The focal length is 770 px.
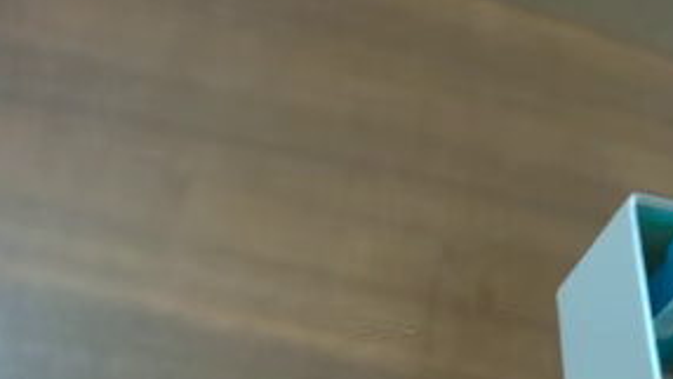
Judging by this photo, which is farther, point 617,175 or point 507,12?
point 507,12

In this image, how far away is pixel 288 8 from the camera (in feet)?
2.02

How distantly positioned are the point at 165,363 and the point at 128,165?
137mm

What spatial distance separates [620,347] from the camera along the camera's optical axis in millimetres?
372

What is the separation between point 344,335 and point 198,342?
3.15 inches

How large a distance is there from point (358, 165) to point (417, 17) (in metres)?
0.18

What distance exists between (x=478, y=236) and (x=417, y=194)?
50mm

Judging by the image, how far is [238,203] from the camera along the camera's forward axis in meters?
0.48

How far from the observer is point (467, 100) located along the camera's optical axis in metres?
0.59

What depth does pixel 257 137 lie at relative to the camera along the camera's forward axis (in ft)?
1.71

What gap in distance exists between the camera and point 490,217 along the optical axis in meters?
0.51

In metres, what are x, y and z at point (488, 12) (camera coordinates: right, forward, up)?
(0.132, 0.666, 0.151)

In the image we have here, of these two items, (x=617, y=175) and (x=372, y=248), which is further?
(x=617, y=175)

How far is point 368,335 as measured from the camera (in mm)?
437

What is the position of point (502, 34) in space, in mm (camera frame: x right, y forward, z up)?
(141, 650, 131)

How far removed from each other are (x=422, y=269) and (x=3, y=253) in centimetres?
23.4

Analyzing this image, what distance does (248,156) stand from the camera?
509 mm

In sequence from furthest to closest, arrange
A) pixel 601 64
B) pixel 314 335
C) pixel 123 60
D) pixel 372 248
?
pixel 601 64, pixel 123 60, pixel 372 248, pixel 314 335

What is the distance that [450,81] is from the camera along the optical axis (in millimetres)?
598

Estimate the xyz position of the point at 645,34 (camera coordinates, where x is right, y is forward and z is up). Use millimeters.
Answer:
(278, 673, 140)

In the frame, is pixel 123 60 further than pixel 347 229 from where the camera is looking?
Yes

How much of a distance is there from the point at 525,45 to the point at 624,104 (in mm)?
97

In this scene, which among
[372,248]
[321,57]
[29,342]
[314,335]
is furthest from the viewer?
[321,57]
